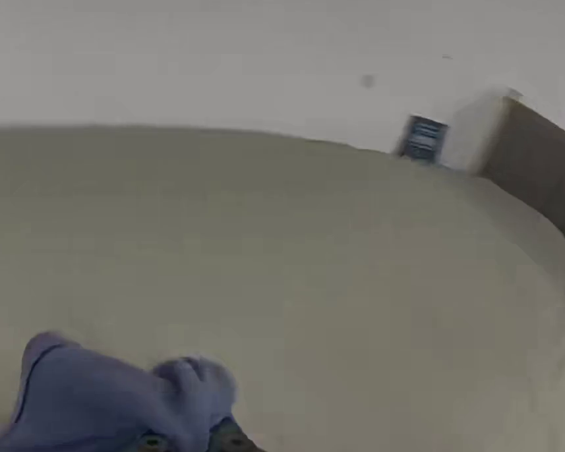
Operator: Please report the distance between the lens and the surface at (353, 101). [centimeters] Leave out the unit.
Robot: 104.9
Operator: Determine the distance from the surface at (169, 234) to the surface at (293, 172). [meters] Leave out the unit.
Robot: 0.391
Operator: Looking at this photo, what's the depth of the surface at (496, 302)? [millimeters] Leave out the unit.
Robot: 649
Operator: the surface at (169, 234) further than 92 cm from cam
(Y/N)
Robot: N
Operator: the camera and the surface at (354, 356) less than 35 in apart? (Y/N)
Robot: Y
